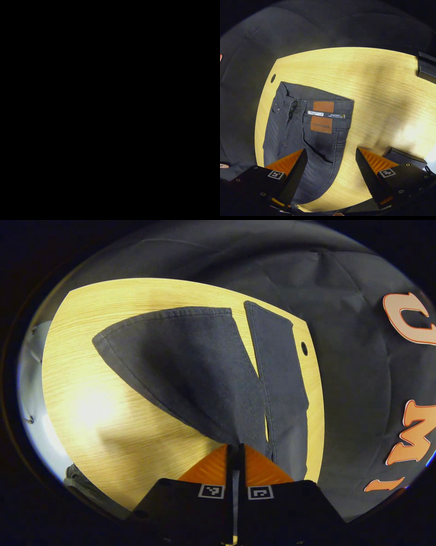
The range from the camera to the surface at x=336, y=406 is 490 mm.
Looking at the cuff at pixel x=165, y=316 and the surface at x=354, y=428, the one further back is the surface at x=354, y=428.
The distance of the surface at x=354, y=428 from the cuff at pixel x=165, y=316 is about 783 mm.
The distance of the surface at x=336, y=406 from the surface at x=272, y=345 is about 497 mm.
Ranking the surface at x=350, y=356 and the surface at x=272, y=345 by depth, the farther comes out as the surface at x=350, y=356.
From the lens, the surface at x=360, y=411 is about 374 mm away.
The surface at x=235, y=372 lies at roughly 204 mm from the camera.
